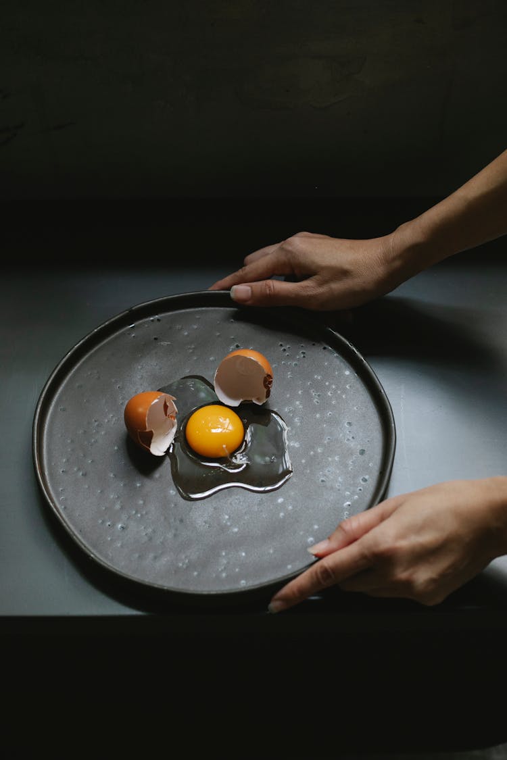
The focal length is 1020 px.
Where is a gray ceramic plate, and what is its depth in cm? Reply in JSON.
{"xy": [234, 516], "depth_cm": 72.8}
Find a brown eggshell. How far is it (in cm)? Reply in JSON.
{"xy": [243, 377], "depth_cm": 77.4}
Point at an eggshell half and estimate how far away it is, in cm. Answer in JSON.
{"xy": [151, 420], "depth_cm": 74.6}
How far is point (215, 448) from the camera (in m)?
0.75
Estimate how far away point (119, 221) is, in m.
0.94
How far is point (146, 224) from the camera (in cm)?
93.9
